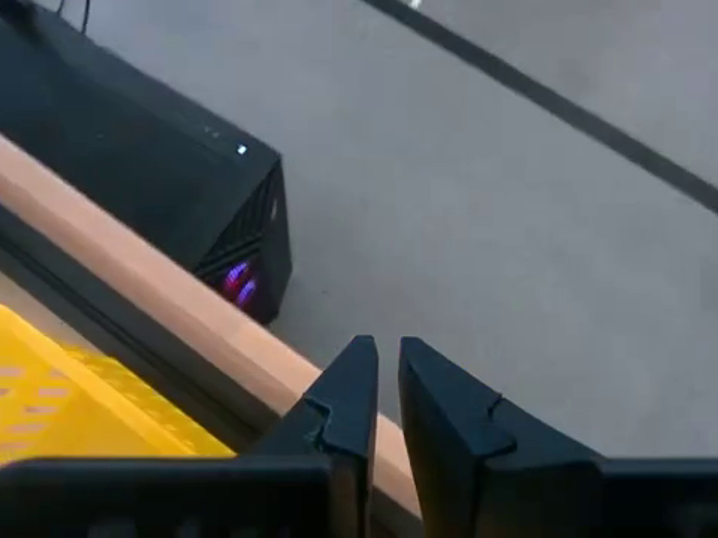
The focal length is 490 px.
Question: Can you see whether point [340, 325] or point [337, 51] is farther from the camera?
A. point [340, 325]
B. point [337, 51]
Answer: B

Question: How far is point [250, 465] from me, looking through this camera?
A. 3.5cm
B. 2.3cm
Answer: A

Question: Is it point [379, 465] or point [45, 106] that's farther from the camera?
A. point [379, 465]
B. point [45, 106]
Answer: B

Question: Could you estimate how far point [510, 35] is from the camera?
A. 82.6cm
B. 134.1cm
C. 217.7cm
Answer: B

